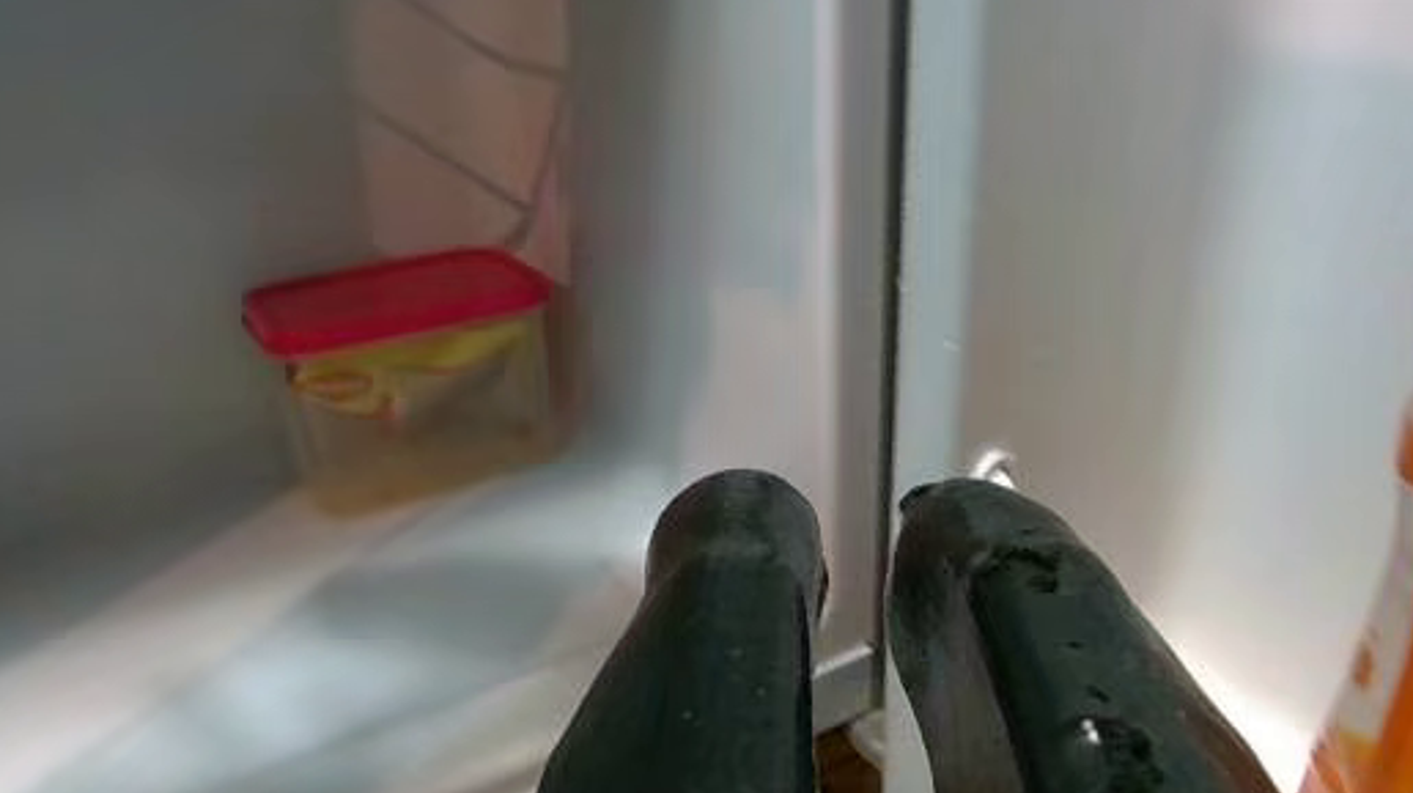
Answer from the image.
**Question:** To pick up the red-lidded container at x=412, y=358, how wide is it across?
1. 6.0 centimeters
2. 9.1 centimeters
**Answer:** 2

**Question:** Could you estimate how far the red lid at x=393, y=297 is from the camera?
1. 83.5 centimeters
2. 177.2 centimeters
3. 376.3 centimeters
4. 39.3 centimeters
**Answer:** 4

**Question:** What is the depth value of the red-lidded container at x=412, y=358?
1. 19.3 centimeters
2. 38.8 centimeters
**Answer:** 2

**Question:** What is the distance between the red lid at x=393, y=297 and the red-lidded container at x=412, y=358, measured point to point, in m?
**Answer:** 0.024 meters

